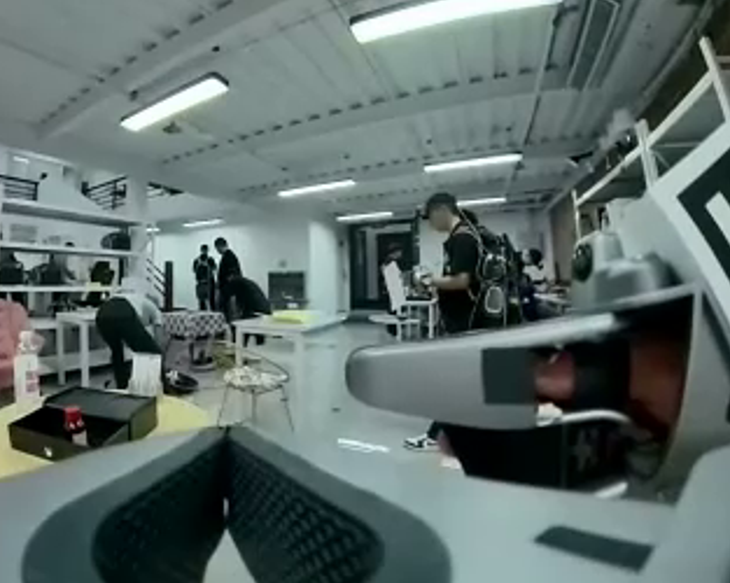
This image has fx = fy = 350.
Q: The spot at (54, 54) nearer to the lens than the spot at (325, 164)? Yes or no?
A: Yes.
Q: Depth to the spot at (241, 59), please. Roughly is fine. Don't use digits.
A: Two hundred thirty-five centimetres.
Q: what is distance of the spot at (374, 288) to the camera
Roughly is fine. Don't use digits.
A: Five hundred forty-five centimetres.
Q: depth from camera for the spot at (451, 369)
Roughly is fine. Don't use digits.
A: Fourteen centimetres.
Q: How far away from the viewer does the spot at (516, 166) sit? Roughly is fine. Don't use digits.
A: Four hundred eighty-three centimetres.
Q: Determine whether the spot at (395, 80) is positioned at a distance of less than 500 centimetres from the camera. Yes or no?
A: Yes.
Q: How far is the spot at (374, 288) located from the spot at (325, 164)? Roughly is fine. Don't use digits.
A: Two hundred centimetres.
